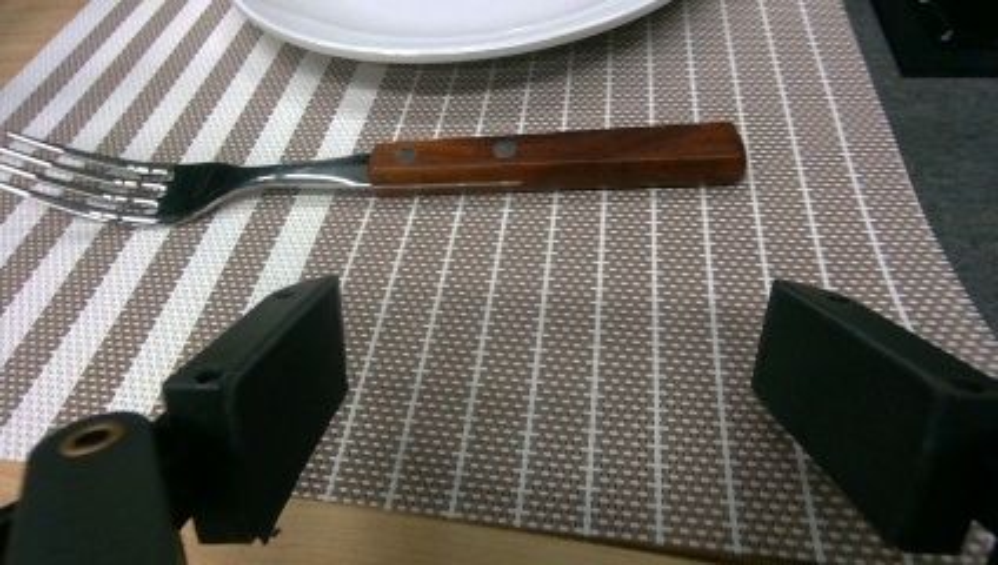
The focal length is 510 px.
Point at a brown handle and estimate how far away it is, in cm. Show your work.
Pixel: (662, 156)
Edge pixels: (370, 171), (741, 152)
Size in the image = sqrt((741 - 370)^2 + (171 - 152)^2) = 371 px
Actual size: about 9.7 cm
Depth = focal length * actual size / size in the image = 510 * 9.7 / 371 = 13.3 cm
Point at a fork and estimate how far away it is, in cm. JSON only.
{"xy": [102, 187], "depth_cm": 15.5}
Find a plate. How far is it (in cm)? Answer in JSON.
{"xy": [366, 29], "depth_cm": 17.3}
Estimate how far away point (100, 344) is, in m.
0.127
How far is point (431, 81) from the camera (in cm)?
17.1
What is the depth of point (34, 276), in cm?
14.2
